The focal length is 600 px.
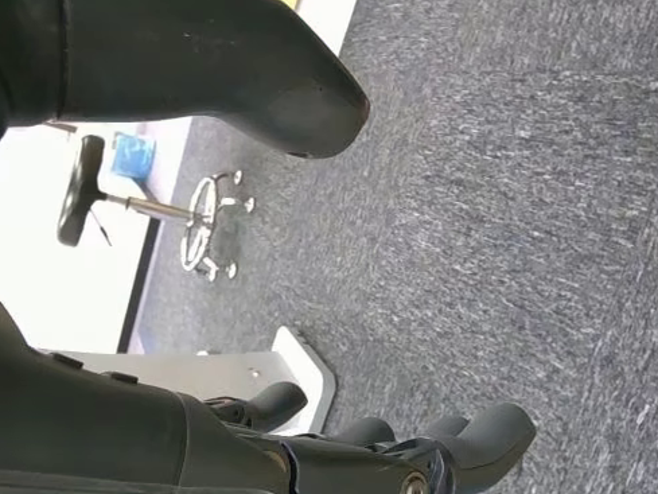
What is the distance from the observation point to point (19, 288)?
77.64 inches

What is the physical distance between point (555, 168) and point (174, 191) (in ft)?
5.020

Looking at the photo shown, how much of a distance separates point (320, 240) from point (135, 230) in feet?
3.316

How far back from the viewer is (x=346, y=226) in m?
1.211

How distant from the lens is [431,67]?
43.44 inches

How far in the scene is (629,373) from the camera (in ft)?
2.205

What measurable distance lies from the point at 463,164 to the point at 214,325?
0.888m

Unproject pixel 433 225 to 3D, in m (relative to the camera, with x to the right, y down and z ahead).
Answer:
(0.177, -0.036, 1.003)

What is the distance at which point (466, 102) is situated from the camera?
1.006m

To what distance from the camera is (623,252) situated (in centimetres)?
71.3

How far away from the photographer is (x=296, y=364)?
1.155 metres

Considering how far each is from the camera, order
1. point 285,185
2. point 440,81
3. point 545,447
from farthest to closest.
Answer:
1. point 285,185
2. point 440,81
3. point 545,447

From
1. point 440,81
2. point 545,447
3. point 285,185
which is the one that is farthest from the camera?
point 285,185

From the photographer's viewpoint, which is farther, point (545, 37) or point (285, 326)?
point (285, 326)

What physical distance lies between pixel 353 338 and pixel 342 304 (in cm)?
7.9

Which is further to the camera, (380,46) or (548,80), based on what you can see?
(380,46)

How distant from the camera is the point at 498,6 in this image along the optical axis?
3.261 feet

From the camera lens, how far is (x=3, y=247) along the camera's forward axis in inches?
77.30

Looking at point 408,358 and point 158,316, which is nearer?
point 408,358

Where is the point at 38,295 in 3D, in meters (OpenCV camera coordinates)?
(-0.932, 0.157, 1.986)

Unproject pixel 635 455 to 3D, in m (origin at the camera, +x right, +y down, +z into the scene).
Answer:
(0.343, 0.233, 0.645)

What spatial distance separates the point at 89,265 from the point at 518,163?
1575mm

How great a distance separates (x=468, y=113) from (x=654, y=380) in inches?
20.68
